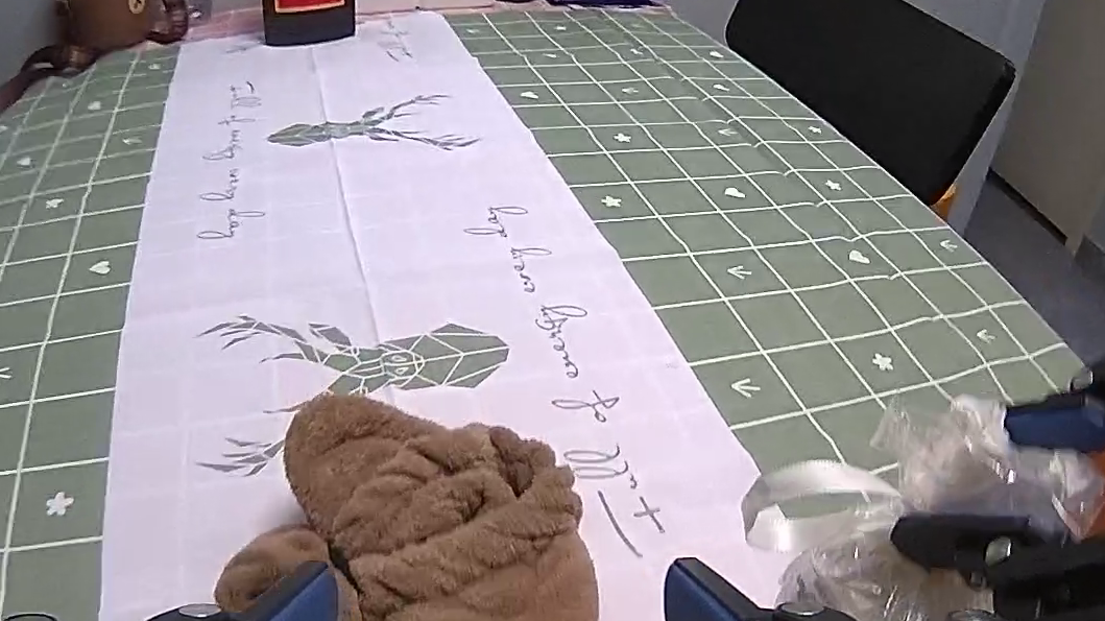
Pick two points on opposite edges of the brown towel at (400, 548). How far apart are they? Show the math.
Real size ≈ 12.6 cm
Edges: (217, 587), (582, 511)
Size in pixels = sqrt((582 - 217)^2 + (587 - 511)^2) = 373 px
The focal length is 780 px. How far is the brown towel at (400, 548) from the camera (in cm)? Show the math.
Distance = focal length * real size / size in pixels = 780 * 12.6 / 373 = 26.3 cm
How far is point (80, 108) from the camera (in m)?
0.62
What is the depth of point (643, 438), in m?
0.36
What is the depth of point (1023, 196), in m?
2.23
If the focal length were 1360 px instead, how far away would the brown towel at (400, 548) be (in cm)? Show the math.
Distance = focal length * real size / size in pixels = 1360 * 12.6 / 373 = 45.9 cm
